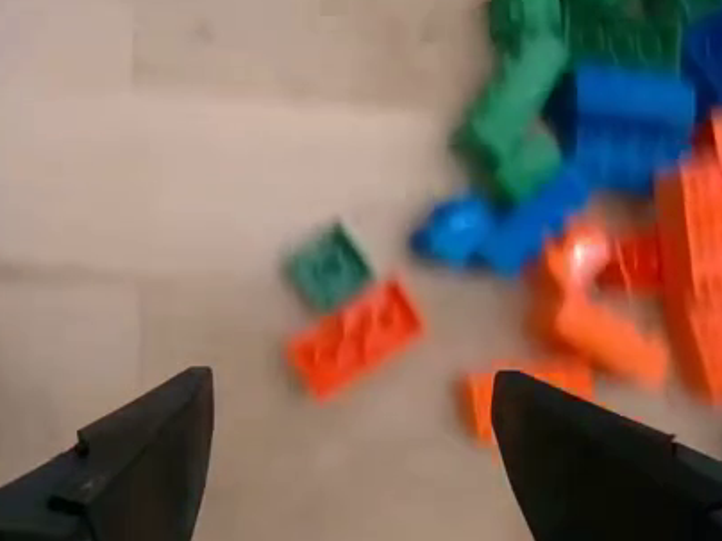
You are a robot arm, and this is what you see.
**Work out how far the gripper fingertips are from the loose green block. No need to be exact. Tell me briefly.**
Measured at the fingertips, my distance to the loose green block is 18 cm.

